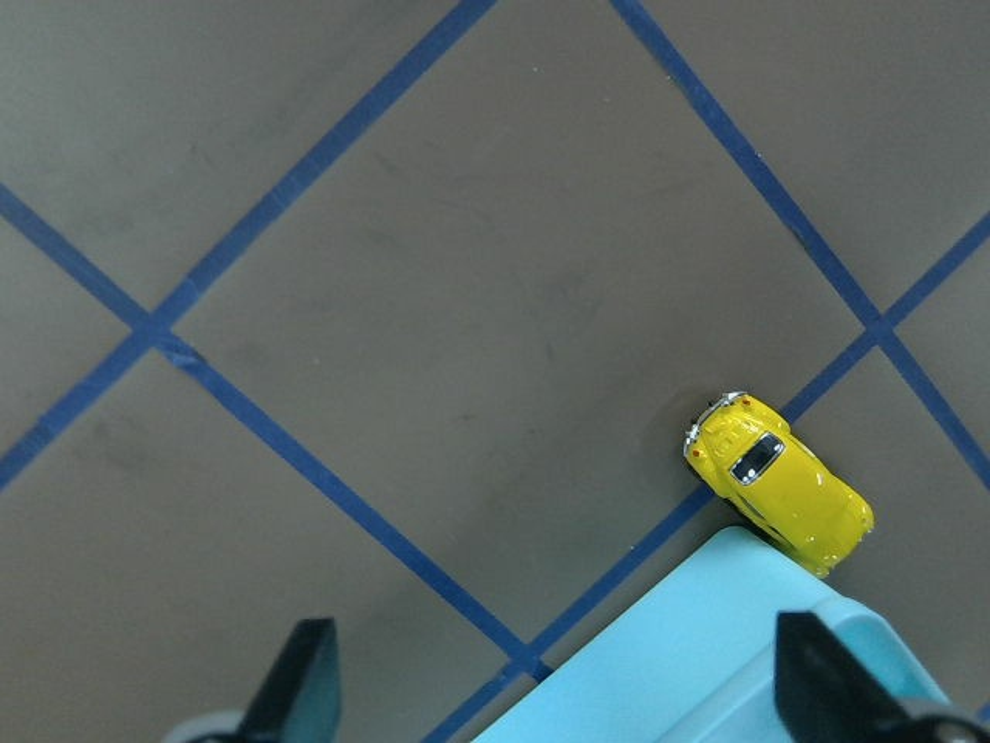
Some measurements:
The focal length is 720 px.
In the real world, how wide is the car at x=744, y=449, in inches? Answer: about 1.7 in
